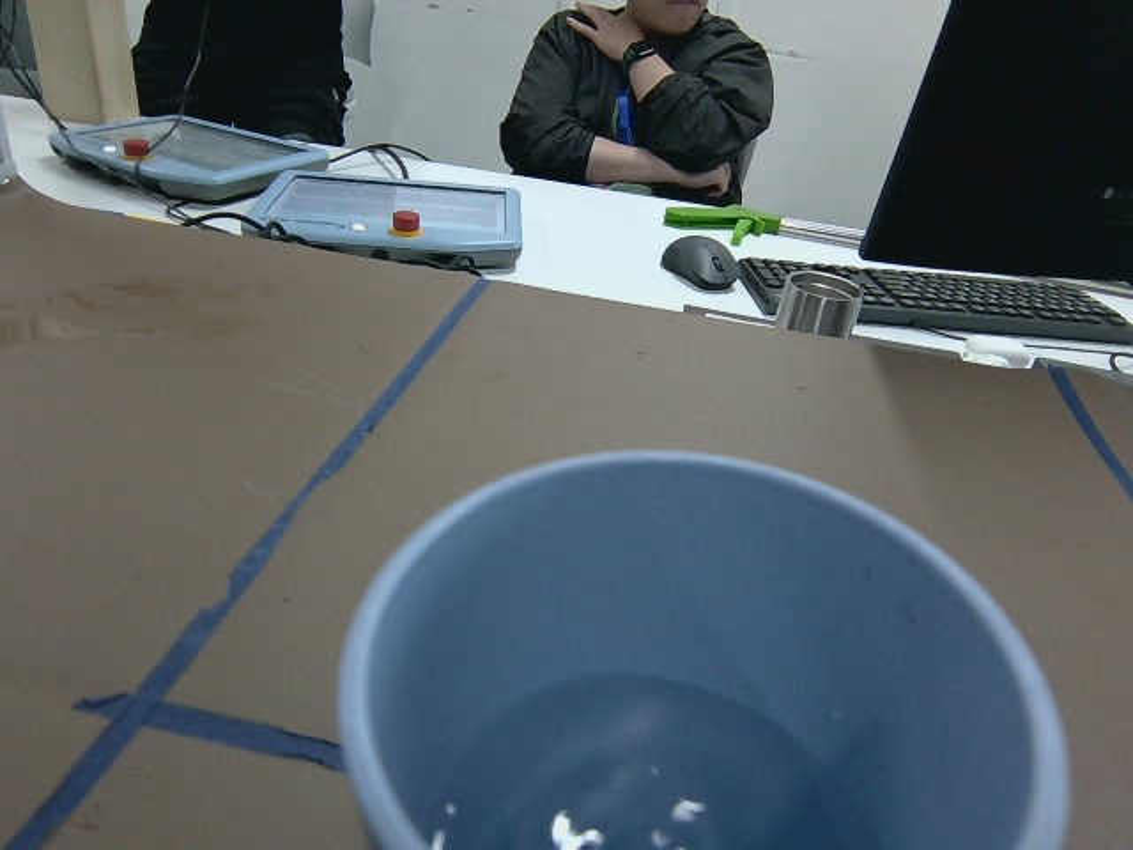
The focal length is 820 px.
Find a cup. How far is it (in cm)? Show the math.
Location: (820, 301)
Edges: (783, 296), (860, 311)
Apparent size = √((860 - 783)² + (311 - 296)²) = 78 px
Actual size ≈ 5.6 cm
Distance = focal length · actual size / apparent size = 820 · 5.6 / 78 = 58.9 cm
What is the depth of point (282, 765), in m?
0.242
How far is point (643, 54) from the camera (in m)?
1.409
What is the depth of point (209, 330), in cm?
47.9
